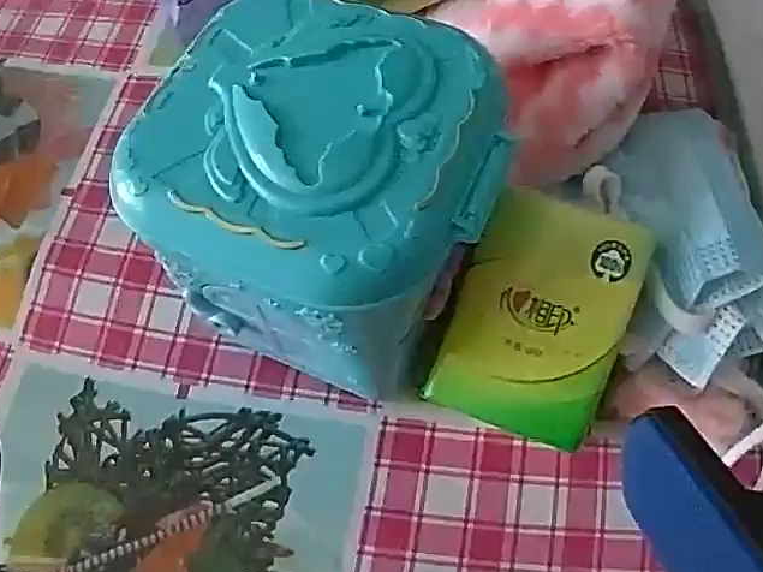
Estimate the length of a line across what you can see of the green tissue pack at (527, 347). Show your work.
Real size ≈ 6.3 cm
Edges: (497, 428), (583, 205)
Size in the image = √((583 - 497)² + (428 - 205)²) = 239 px
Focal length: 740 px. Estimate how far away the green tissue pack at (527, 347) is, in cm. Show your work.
Depth = focal length · real size / size in the image = 740 · 6.3 / 239 = 19.5 cm
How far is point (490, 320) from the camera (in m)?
0.19
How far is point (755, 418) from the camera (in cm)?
17.9
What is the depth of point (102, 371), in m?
0.23
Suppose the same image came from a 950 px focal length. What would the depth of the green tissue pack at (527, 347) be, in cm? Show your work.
Depth = focal length · real size / size in the image = 950 · 6.3 / 239 = 25.0 cm
